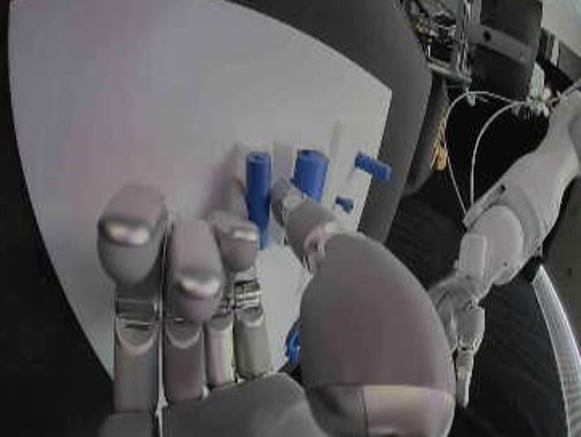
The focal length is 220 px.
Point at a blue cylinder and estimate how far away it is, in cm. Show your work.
Position in the image: (308, 175)
Endpoints: (293, 171), (325, 177)
Size in pixels = √((325 − 293)² + (177 − 171)²) = 33 px
True size ≈ 2.1 cm
Distance = focal length × true size ÷ size in pixels = 220 × 2.1 ÷ 33 = 14.0 cm
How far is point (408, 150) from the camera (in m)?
0.471
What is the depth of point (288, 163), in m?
0.160
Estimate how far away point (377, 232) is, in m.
0.532
